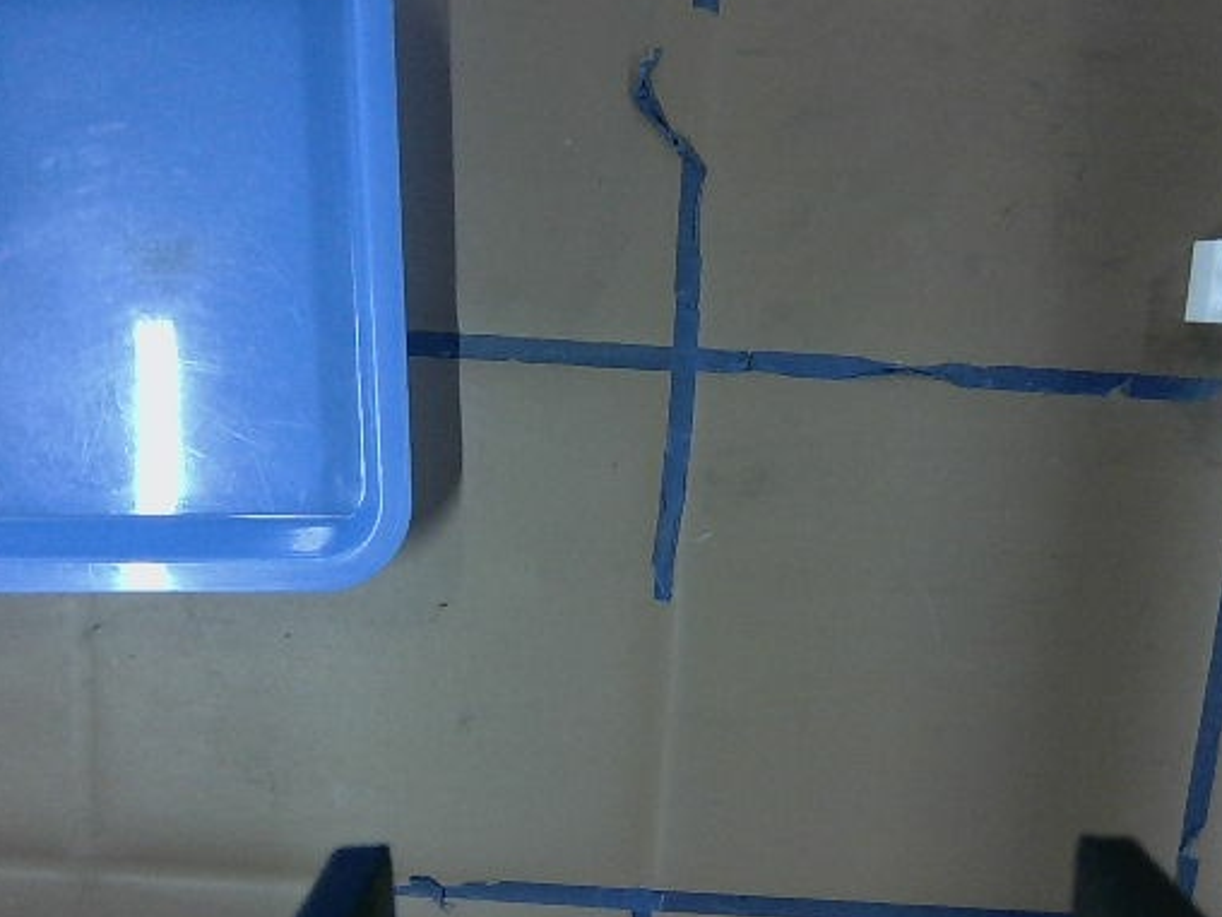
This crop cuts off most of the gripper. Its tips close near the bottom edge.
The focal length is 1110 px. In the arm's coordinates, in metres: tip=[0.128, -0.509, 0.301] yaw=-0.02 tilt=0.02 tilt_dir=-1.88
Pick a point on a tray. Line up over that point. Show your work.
Tray: pixel (388, 244)
Spot straight below the gripper: (681, 517)
Offset right in the picture ≈ -0.107 m
Offset up in the picture ≈ 0.111 m
Picture right, in the arm's axes = (cos(yaw), sin(yaw)) = (cos(-0.02), sin(-0.02)) = (1.000, -0.020)
Picture up, in the arm's axes = (-sin(yaw), cos(yaw)) = (0.020, 1.000)
Move = offset right × picture right + offset up × picture up = -0.107 × (1.000, -0.020) + 0.111 × (0.020, 1.000) = (-0.105, 0.113) m
Target = tip + move = (0.128, -0.509) + (-0.105, 0.113) = (0.023, -0.396) m
Length of the move = √((-0.105)² + 0.113²) = 0.154 m
Lined up to begin with (within 0.02 m)? 0.154 ≥ 0.02, so no
